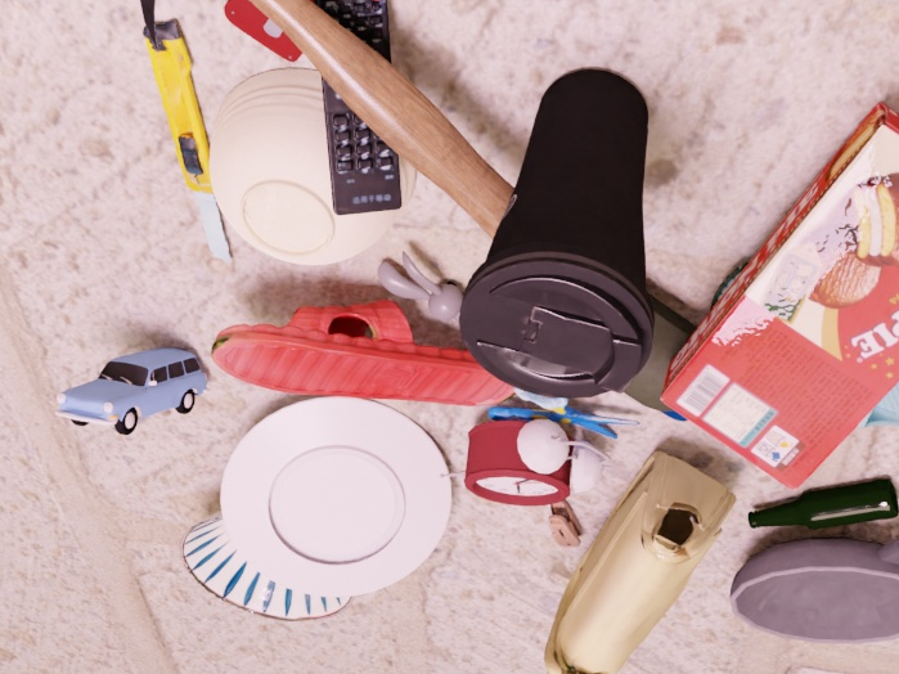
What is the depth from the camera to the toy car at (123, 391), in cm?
98.8
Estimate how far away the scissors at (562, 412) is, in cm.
96.8
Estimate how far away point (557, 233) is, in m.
0.654
